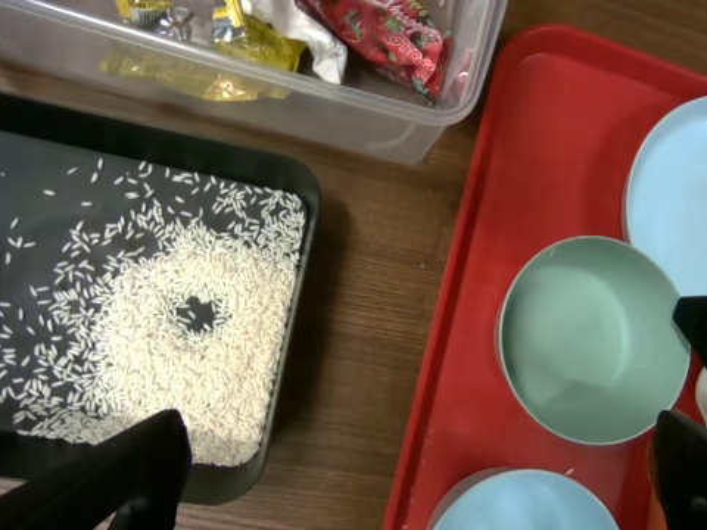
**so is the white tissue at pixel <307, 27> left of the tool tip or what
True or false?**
True.

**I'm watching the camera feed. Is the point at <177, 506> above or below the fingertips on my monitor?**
Below.

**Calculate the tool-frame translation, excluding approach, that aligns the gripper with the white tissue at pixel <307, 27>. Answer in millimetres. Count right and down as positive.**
(-69, -76)

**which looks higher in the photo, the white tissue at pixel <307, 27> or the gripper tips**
The white tissue at pixel <307, 27>.

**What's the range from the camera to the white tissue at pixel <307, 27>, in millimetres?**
283

